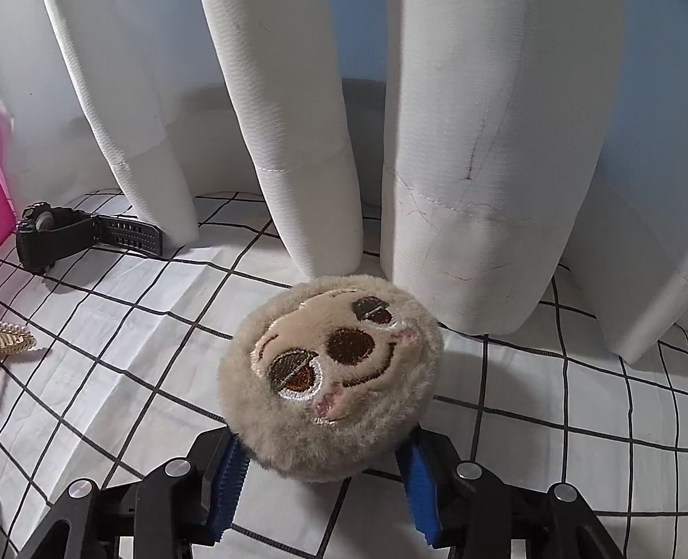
The plush sloth-face charm at (332, 370) is how far from the camera in millimeters? Reply in plain English.

The distance from the camera to the plush sloth-face charm at (332, 370) is 87 mm.

Of the point at (340, 519) and the point at (329, 250), which has the smaller depth? Reply in plain English.

Of the two, the point at (340, 519) and the point at (329, 250), the one nearest the camera is the point at (340, 519).

closer to camera: the point at (591, 328) or the point at (548, 194)? Reply in plain English.

Comparing the point at (591, 328) and the point at (548, 194), the smaller distance from the camera belongs to the point at (548, 194).

Taking the point at (206, 494) as the closer one, how much farther is the point at (566, 275) in millimeters? Reply in plain English.

The front-to-back separation from the point at (206, 494) back to the point at (566, 275) is 131 mm.

Let me know the depth of the point at (559, 267). In millimeters, please. Reply in plain English.

By my estimate, the point at (559, 267) is 199 mm from the camera.

Find the distance between the plush sloth-face charm at (332, 370) and the point at (206, 494). In millimeters, please. Reply in plain English.

The straight-line distance between the plush sloth-face charm at (332, 370) and the point at (206, 494) is 46 mm.

